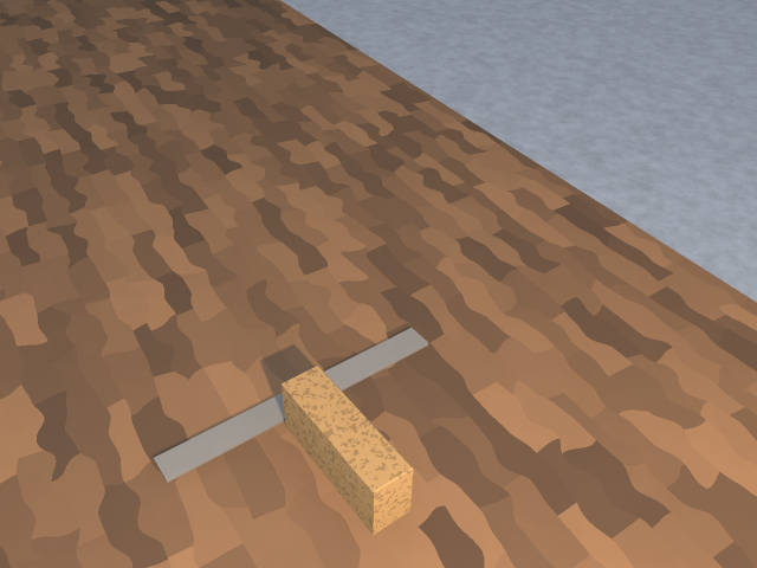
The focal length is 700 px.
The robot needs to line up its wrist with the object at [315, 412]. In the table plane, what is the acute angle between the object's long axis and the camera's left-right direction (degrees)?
53 degrees.
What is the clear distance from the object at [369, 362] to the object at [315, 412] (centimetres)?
0.5 cm.
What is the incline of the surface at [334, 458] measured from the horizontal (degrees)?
90 degrees.
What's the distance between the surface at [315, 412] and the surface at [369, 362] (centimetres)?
10.0 cm.
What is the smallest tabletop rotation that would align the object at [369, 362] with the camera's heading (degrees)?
53 degrees.
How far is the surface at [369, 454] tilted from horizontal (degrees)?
0 degrees.
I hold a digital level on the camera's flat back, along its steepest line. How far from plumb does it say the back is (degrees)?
39 degrees.
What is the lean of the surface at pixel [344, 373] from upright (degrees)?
90 degrees.
